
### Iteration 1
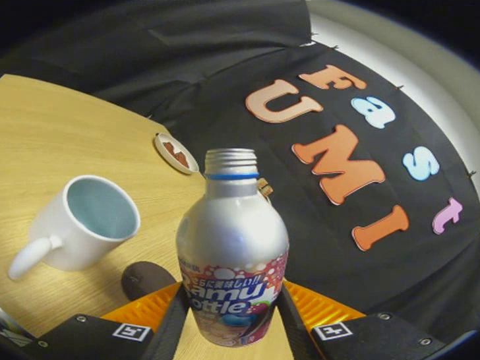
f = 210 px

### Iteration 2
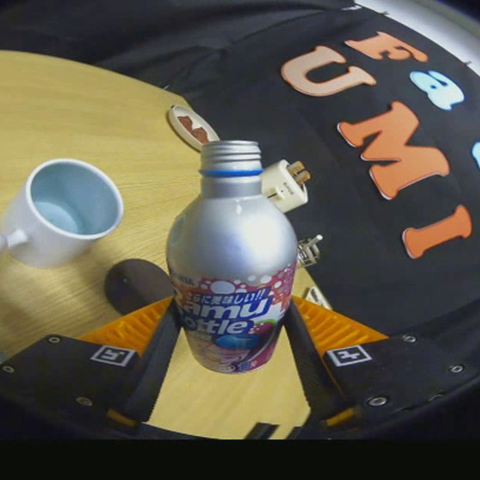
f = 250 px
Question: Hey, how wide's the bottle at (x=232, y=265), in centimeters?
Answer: 6.4

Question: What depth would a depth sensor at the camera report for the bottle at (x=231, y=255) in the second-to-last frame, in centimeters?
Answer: 10.3

